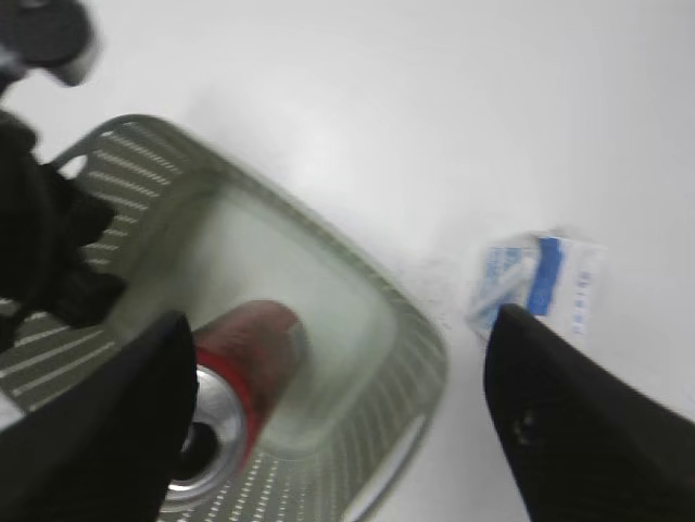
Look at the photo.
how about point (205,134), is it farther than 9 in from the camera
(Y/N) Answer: Y
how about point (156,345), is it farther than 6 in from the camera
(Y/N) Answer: N
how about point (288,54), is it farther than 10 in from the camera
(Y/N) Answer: Y
